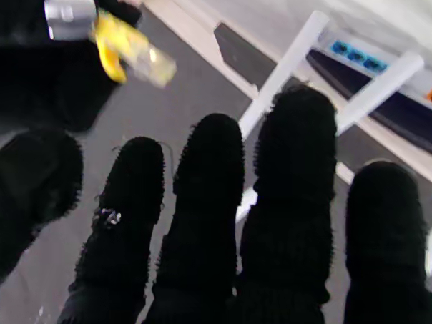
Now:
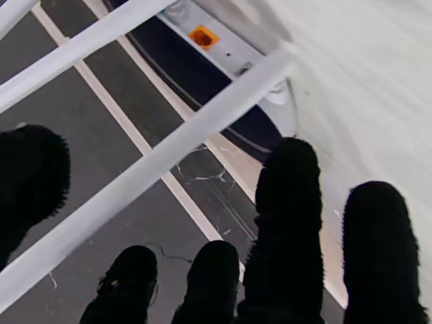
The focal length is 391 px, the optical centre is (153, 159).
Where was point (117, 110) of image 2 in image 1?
hidden
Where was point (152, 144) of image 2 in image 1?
[356, 172]
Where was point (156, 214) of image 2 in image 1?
hidden
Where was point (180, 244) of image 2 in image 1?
hidden
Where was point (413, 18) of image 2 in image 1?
out of view
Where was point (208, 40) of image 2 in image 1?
out of view
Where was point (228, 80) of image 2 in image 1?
out of view
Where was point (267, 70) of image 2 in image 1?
out of view
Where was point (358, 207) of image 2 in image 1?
on the gripper
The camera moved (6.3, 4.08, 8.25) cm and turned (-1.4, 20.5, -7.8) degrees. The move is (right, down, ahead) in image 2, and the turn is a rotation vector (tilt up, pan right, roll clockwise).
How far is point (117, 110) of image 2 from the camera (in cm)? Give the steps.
Same point in image 1: hidden, so can't triangulate
Depth ≈ 46.5 cm
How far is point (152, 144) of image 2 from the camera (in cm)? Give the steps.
Same point in image 1: (356, 172)
Lens distortion: small
With the camera's turn undone = (356, 172) rotated by (1.4, -20.5, 7.8) degrees = (198, 177)
Disparity in x = 198 − 152 = 46 px
Pixels from centre = 198 − 153 = 45 px
Depth = (focal length × move right − pixels from centre × move ahead) / disparity = (391 × 6.3 − 45 × 8.25) / 46 = (2463.3 − 371.25) / 46 = 2092.05 / 46 = 45.5 cm
